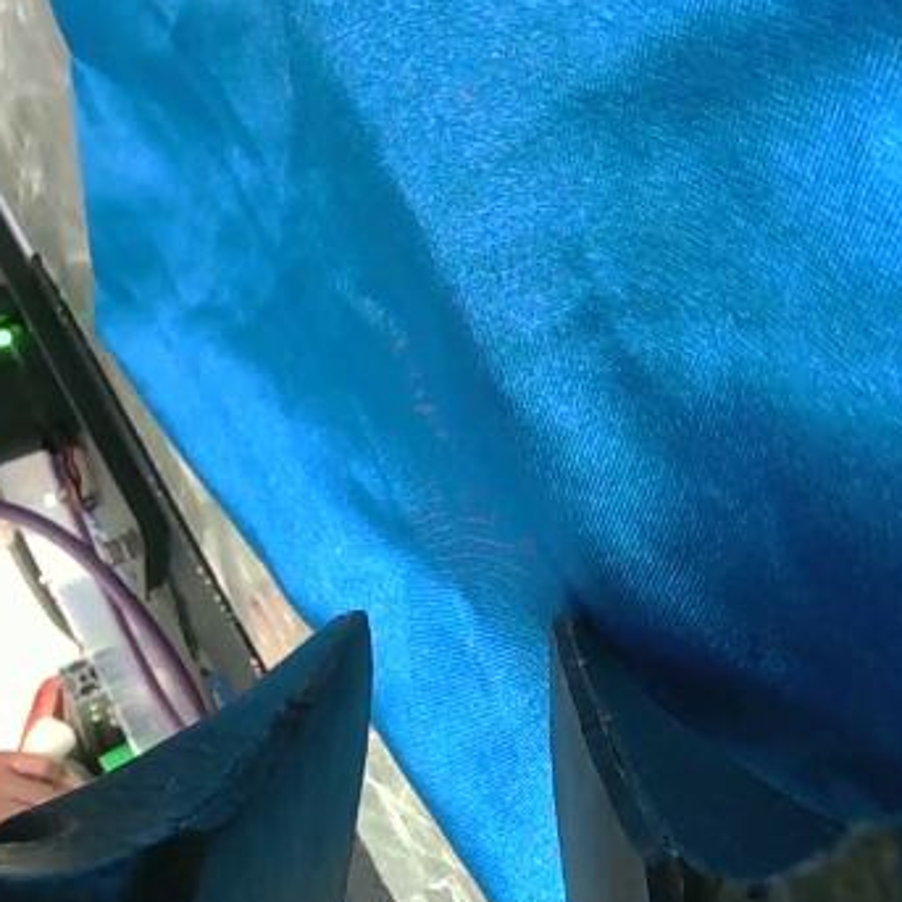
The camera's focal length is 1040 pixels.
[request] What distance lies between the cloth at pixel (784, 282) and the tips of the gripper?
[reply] About 3.1 in.
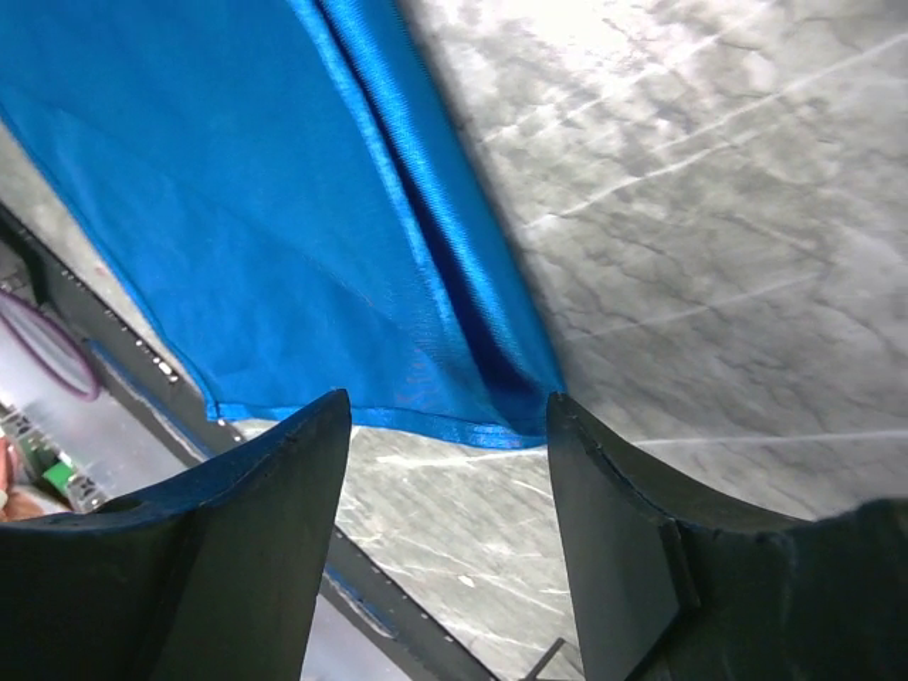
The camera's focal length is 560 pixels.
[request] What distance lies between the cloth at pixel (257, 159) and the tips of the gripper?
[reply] About 4.1 in.
